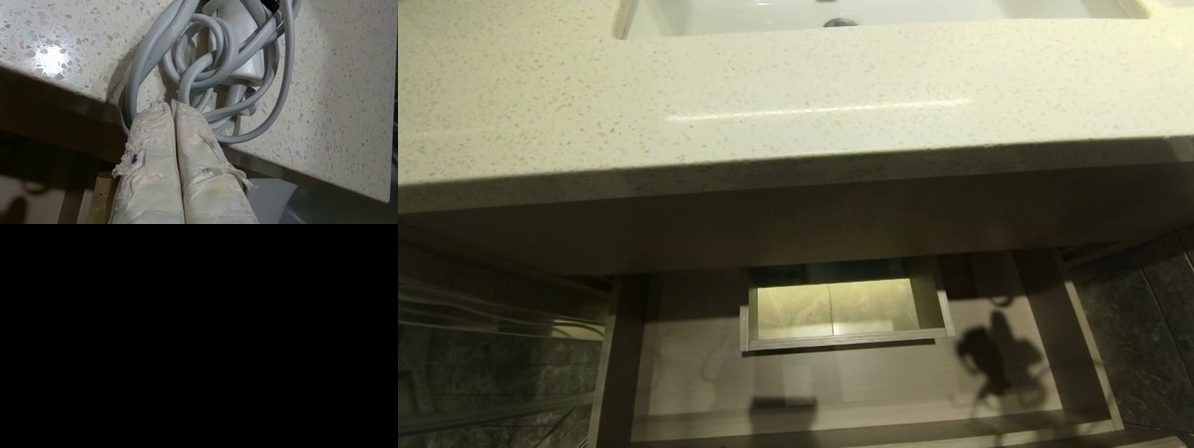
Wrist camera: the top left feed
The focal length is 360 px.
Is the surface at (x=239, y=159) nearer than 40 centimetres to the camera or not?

Yes

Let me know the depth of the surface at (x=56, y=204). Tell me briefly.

69 centimetres.

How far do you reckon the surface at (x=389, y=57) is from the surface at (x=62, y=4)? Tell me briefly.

About 31 centimetres, straight-line.

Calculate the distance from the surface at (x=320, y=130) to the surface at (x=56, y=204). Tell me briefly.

Straight line: 59 centimetres.

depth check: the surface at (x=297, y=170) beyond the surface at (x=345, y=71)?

No

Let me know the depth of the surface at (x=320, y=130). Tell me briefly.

The camera is 29 centimetres from the surface at (x=320, y=130).

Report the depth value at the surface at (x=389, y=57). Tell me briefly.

Somewhere near 37 centimetres.

